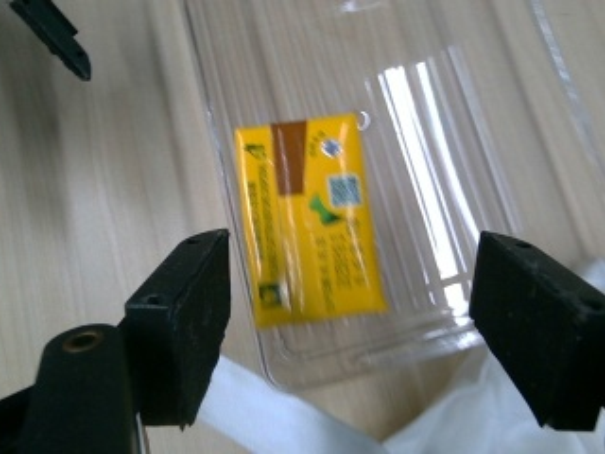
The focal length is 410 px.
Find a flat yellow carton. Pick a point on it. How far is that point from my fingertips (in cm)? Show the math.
Where the fingertips would meet: at (344, 250), depth: about 11.2 cm
Flat yellow carton: at (314, 220), depth: about 12.4 cm
Ahead = object depth - fingertip depth = 12.4 - 11.2 = 1.2 cm
Right of the fingertips: about -0.8 cm
Down from the fingertips: about -0.8 cm
Straight-line distance = sqrt(ahead^2 + right^2 + down^2) = sqrt(1.2^2 + (-0.8)^2 + (-0.8)^2) = 1.6 cm
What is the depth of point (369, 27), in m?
0.266
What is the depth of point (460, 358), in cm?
22.7
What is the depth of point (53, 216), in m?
0.241
